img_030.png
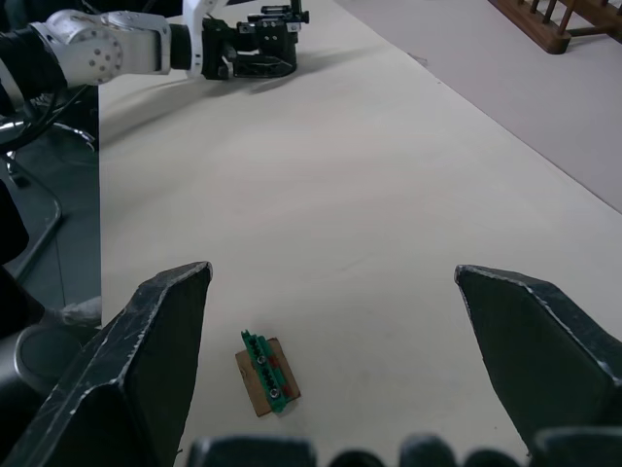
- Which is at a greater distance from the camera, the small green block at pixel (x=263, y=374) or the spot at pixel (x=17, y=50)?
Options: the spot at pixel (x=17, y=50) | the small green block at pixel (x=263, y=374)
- the spot at pixel (x=17, y=50)
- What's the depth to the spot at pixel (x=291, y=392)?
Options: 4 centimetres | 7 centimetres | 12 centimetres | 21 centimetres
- 21 centimetres
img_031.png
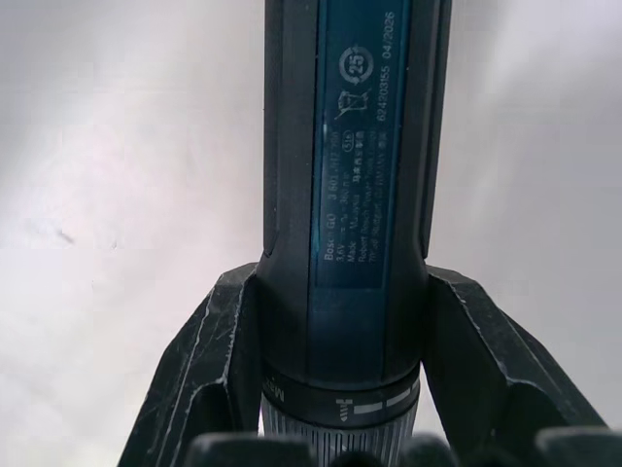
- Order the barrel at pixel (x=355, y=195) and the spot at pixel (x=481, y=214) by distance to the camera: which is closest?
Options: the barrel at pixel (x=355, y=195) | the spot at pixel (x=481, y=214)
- the barrel at pixel (x=355, y=195)
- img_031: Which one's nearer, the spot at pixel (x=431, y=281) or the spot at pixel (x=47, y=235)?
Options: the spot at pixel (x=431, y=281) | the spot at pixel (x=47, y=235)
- the spot at pixel (x=431, y=281)
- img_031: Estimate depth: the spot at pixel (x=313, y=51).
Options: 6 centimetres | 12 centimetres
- 6 centimetres
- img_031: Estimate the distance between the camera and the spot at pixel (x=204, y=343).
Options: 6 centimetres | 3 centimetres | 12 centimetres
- 6 centimetres
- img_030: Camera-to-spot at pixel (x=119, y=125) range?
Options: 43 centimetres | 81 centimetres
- 43 centimetres
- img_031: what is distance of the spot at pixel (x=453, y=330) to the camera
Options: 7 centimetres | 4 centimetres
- 7 centimetres
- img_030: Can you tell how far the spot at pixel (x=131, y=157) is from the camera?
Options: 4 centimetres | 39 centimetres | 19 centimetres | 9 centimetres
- 39 centimetres
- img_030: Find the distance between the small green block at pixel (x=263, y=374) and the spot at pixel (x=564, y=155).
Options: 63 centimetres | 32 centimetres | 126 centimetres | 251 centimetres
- 32 centimetres
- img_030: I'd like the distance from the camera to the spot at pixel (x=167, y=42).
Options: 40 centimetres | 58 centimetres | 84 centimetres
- 40 centimetres
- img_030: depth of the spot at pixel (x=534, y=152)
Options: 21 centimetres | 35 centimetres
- 35 centimetres
